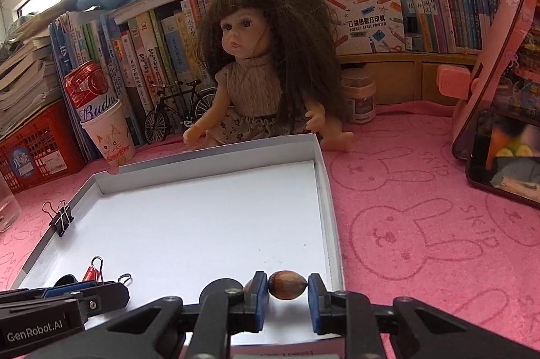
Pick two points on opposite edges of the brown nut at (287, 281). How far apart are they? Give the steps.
Physical size ≈ 1.5 cm
Endpoints: (287, 270), (287, 300)
Size in pixels = 300 − 270 = 30 px
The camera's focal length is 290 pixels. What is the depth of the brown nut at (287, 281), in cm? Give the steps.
Depth = focal length × physical size ÷ size in pixels = 290 × 1.5 ÷ 30 = 14.5 cm
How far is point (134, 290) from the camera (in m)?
0.208
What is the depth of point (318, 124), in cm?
30.7
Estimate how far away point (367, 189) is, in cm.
27.1
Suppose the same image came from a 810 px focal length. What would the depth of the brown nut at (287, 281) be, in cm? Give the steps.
Depth = focal length × physical size ÷ size in pixels = 810 × 1.5 ÷ 30 = 40.5 cm
